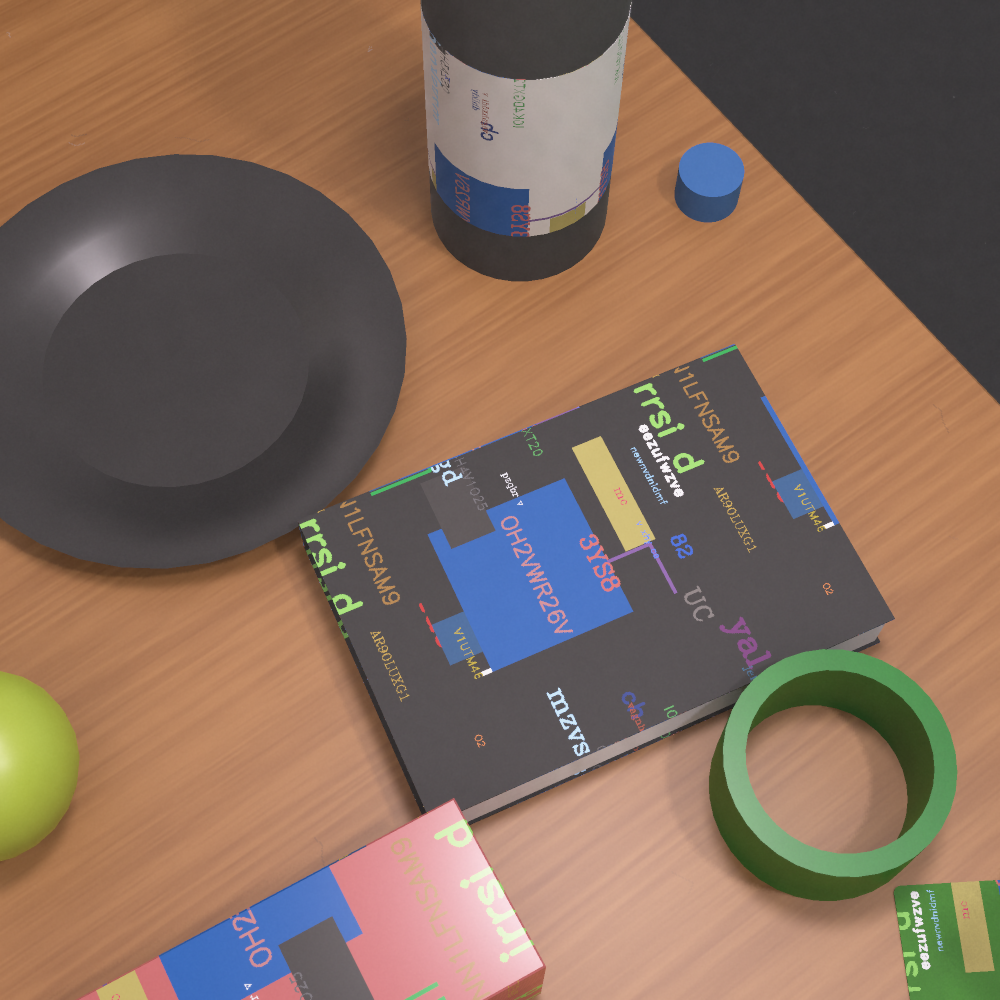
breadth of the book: 5.9 inches
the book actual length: 8.6 inches
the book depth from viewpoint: 29.0 inches
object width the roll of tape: 4.1 inches
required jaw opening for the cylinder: 1.2 inches
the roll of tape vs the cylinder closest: The roll of tape
